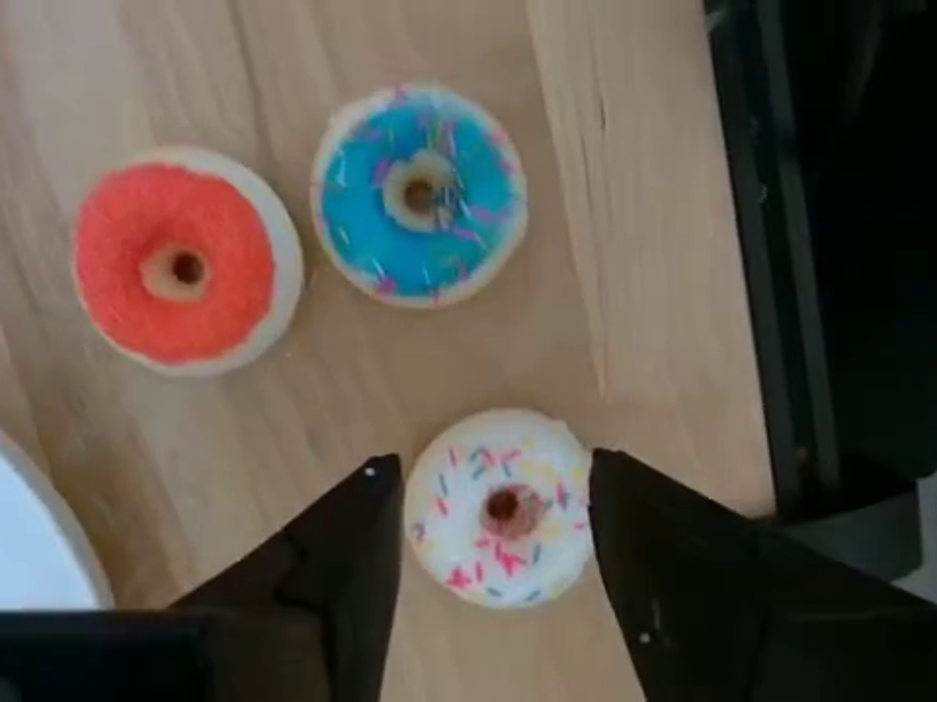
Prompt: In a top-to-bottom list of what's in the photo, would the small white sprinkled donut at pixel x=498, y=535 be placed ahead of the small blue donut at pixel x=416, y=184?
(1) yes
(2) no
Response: 2

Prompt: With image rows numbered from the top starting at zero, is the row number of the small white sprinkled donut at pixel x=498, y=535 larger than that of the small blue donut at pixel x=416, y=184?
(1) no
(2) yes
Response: 2

